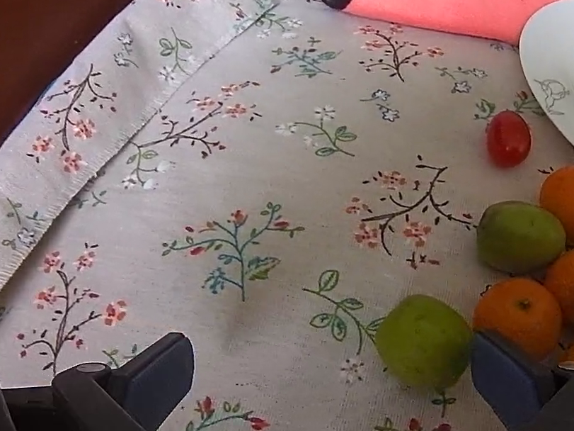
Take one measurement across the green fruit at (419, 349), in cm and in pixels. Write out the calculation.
Actual size ≈ 2.8 cm
Endpoints: (398, 379), (451, 308)
Size in pixels = sqrt((451 - 398)^2 + (379 - 308)^2) = 89 px
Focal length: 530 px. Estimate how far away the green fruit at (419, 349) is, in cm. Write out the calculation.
Depth = focal length * actual size / size in pixels = 530 * 2.8 / 89 = 16.7 cm
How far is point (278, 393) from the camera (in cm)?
17.5
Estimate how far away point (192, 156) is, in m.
0.24
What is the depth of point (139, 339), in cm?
18.8
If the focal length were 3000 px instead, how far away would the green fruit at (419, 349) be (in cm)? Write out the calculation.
Depth = focal length * actual size / size in pixels = 3000 * 2.8 / 89 = 94.4 cm
